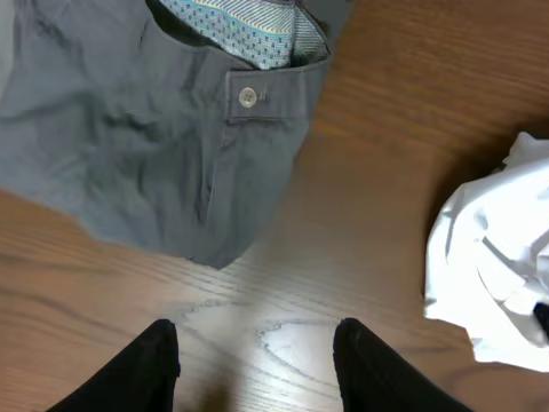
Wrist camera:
The distance between the lens and the spot at (376, 306) is 39.4cm.
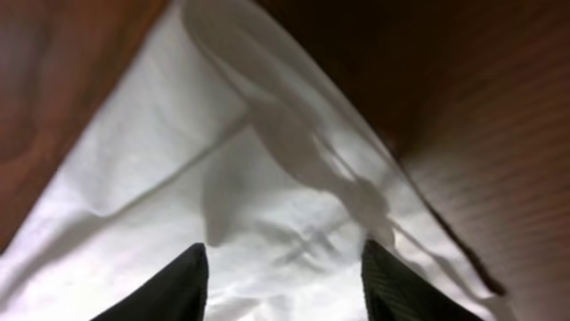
The distance between the lens and the spot at (403, 42) is 8.1cm.
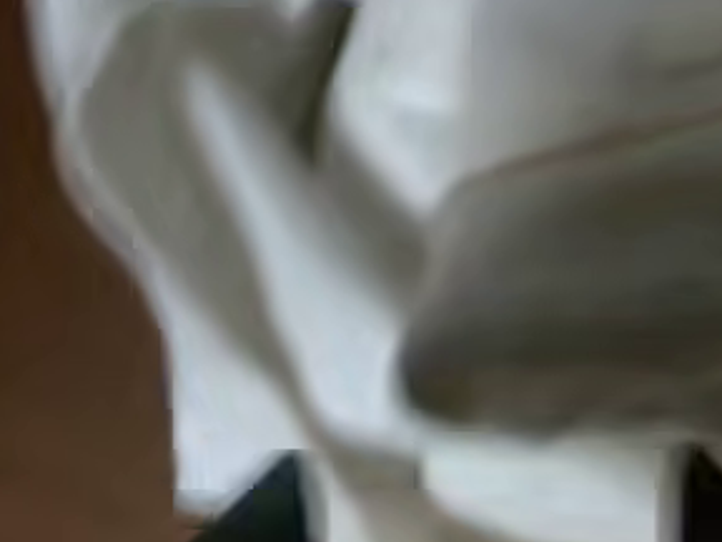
The distance between the lens and the spot at (347, 3) is 18.3cm.
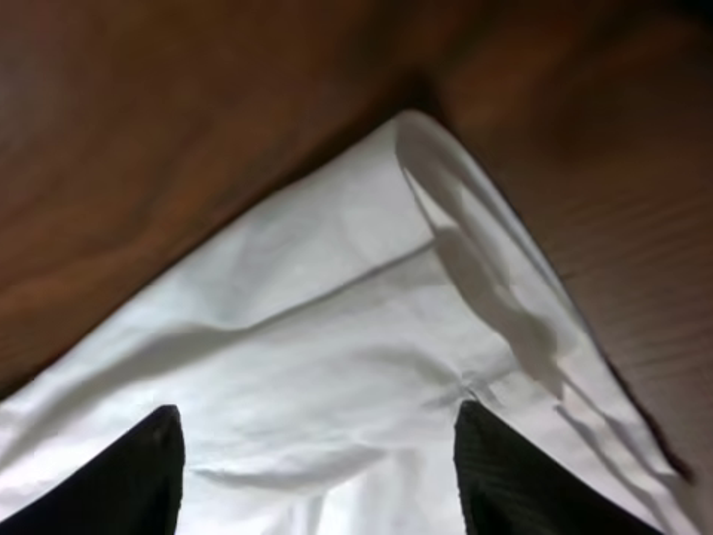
The distance between the lens and the spot at (27, 195) is 20.5cm.
